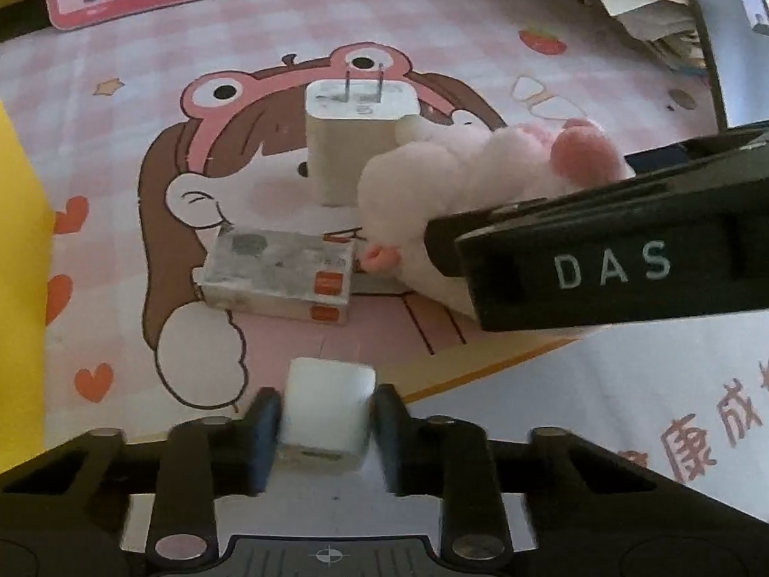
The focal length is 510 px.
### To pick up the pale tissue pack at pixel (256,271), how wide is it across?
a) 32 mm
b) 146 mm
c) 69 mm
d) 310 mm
a) 32 mm

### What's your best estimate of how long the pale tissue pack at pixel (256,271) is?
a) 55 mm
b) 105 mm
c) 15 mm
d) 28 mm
a) 55 mm

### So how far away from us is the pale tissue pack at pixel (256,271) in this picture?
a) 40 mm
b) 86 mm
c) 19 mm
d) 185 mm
d) 185 mm

